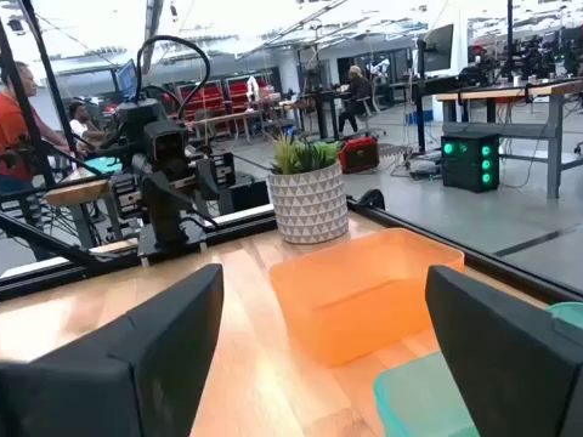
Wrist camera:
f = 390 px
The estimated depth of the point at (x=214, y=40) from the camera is 4.419 m.
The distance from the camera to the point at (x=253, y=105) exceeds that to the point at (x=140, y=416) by 4.636 m.
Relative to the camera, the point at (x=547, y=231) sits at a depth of 2.625 m.
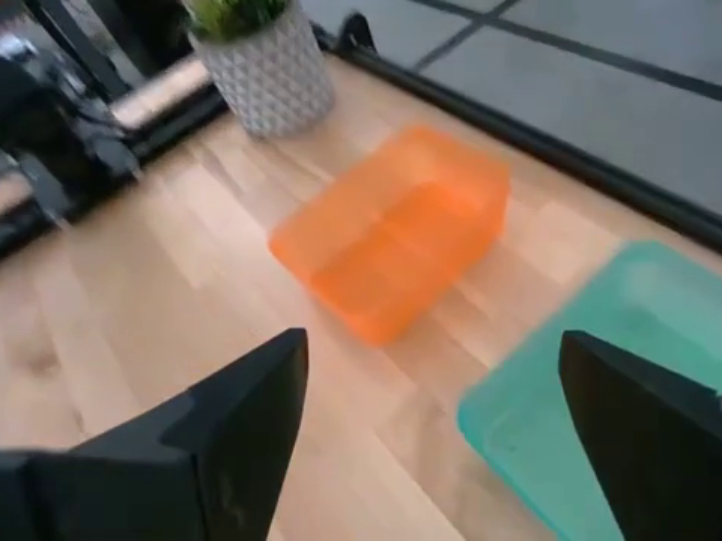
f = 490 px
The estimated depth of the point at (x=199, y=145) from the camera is 0.675 m.
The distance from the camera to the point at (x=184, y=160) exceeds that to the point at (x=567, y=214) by 0.225 m.
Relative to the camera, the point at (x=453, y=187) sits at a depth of 0.458 m.
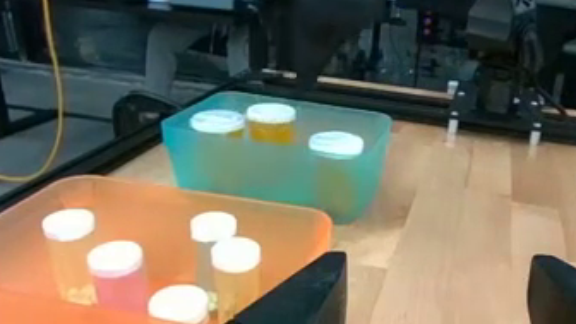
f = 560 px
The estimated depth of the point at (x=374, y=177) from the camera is 0.496 m.
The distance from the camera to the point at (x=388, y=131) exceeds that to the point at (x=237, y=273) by 0.203 m.
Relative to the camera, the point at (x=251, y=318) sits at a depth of 0.078 m.
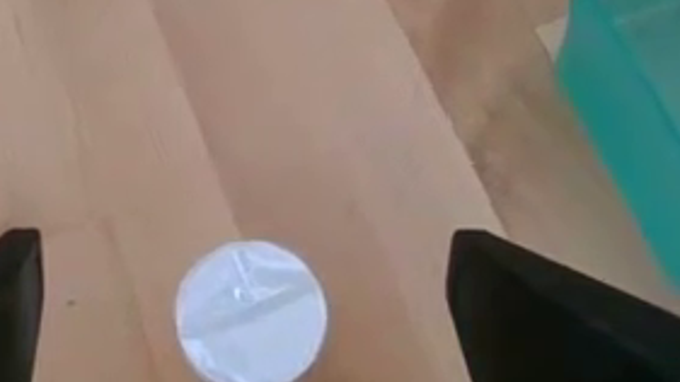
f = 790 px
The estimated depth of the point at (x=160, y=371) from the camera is 0.298 m.
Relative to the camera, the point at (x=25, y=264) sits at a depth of 0.093 m.
